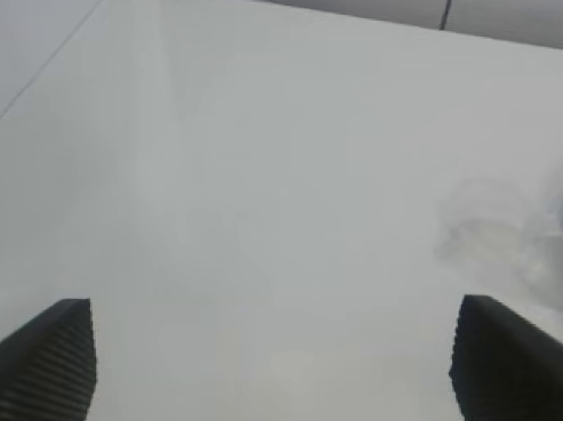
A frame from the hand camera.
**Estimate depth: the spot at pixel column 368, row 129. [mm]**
556 millimetres.

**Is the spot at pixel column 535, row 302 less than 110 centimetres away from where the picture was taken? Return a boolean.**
True

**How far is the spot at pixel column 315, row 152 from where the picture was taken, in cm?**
53.5 centimetres.

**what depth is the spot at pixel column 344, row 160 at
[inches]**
20.8 inches.

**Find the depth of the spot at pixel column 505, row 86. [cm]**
60.3 centimetres.

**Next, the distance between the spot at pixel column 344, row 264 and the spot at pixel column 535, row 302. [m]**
0.144 metres.

